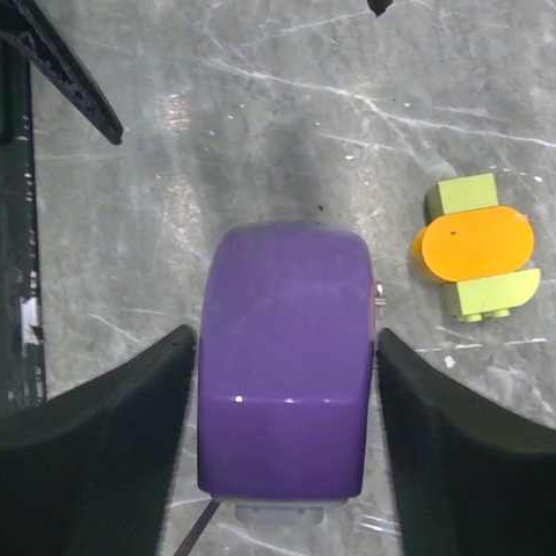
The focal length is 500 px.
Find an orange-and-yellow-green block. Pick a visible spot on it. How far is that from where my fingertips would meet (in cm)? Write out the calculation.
Where the fingertips would meet: at (282, 339), depth ≈ 14.9 cm
Orange-and-yellow-green block: at (475, 242), depth ≈ 28.3 cm
Ahead = object depth - fingertip depth = 28.3 - 14.9 = 13.4 cm
Right of the fingertips ≈ 10.3 cm
Down from the fingertips ≈ -3.7 cm
Total distance = sqrt(ahead^2 + right^2 + down^2) = sqrt(13.4^2 + 10.3^2 + (-3.7)^2) = 17.3 cm
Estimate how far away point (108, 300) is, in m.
0.320
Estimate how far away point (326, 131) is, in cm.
32.2
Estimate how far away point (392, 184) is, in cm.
31.9
